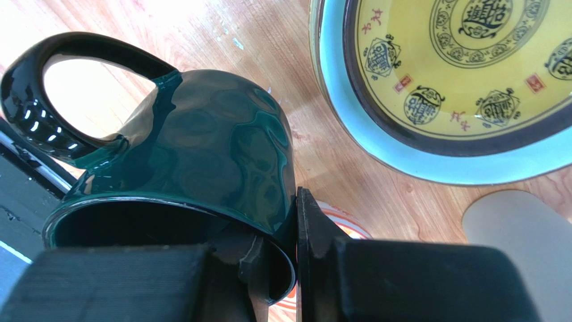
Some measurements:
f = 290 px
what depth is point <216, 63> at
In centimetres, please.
20.3

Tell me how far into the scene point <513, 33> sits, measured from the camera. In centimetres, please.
15.2

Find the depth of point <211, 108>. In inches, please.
4.4

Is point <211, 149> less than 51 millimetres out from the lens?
No.

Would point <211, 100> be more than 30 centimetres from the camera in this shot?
No.

